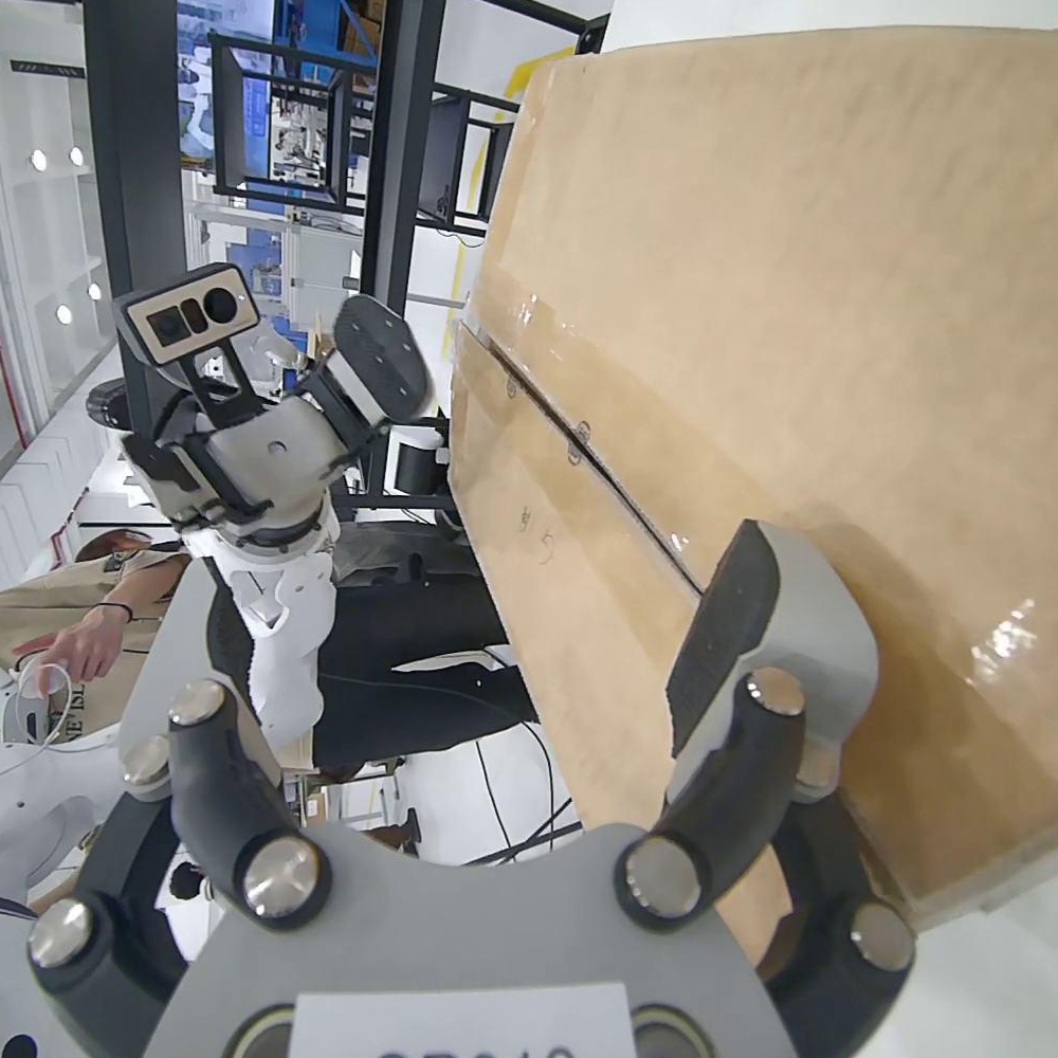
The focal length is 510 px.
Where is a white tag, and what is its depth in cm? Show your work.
Position in the image: (547, 1023)
Opposite edges: (293, 1023), (631, 1023)
Apparent size = 631 - 293 = 338 px
True size ~ 3.4 cm
Distance = focal length * true size / apparent size = 510 * 3.4 / 338 = 5.1 cm
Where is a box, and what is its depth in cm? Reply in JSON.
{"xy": [886, 309], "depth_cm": 8.1}
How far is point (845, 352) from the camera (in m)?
0.087
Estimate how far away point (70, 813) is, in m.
0.450
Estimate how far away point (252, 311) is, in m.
0.282
